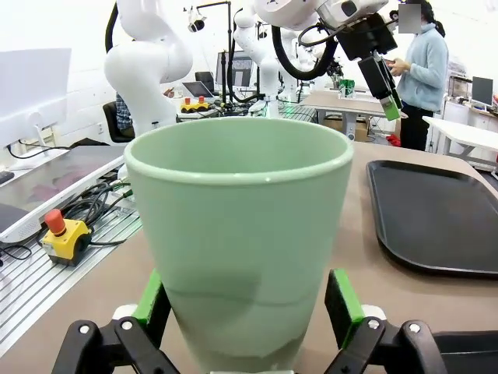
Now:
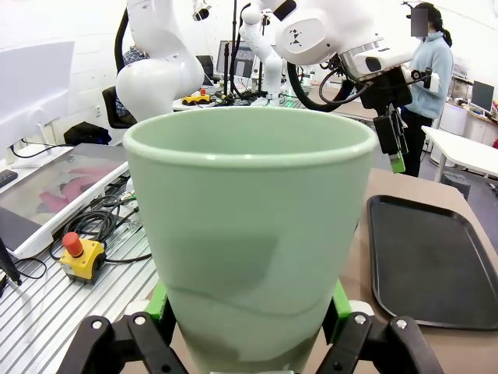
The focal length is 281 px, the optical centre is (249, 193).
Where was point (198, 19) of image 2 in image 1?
[194, 30]
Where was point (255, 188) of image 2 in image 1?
moved
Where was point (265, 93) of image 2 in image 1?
[263, 96]
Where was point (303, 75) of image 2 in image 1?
[302, 84]
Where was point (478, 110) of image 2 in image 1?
[479, 105]
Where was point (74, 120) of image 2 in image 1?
[76, 136]
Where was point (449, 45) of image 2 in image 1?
[442, 35]
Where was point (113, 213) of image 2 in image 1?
[101, 198]
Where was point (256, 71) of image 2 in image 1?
[254, 79]
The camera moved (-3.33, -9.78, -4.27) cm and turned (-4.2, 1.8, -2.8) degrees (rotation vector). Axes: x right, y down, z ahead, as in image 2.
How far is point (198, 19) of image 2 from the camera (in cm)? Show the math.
Same point in image 1: (194, 30)
Lens distortion: too large to triangulate
Estimated depth ≈ 188.5 cm
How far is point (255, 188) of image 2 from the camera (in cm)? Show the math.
Same point in image 1: it moved, so can't triangulate
Estimated depth ≈ 5.7 cm
